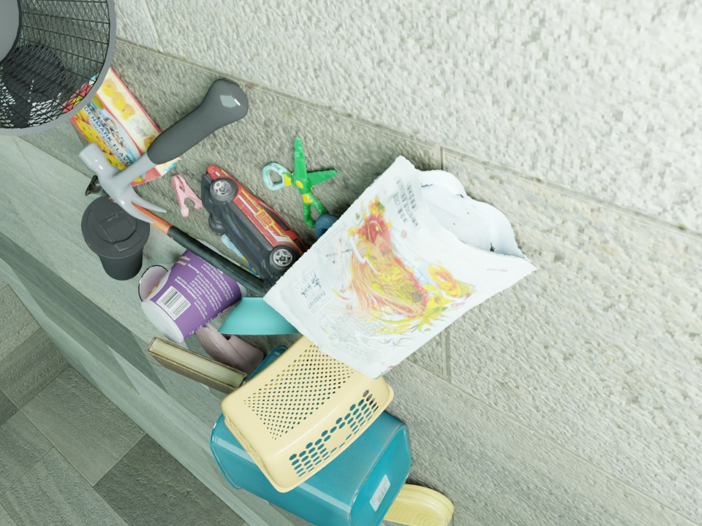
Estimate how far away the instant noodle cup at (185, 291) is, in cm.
99.7
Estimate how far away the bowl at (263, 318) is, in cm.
90.7
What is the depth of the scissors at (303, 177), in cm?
67.0
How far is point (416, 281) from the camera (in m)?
0.573
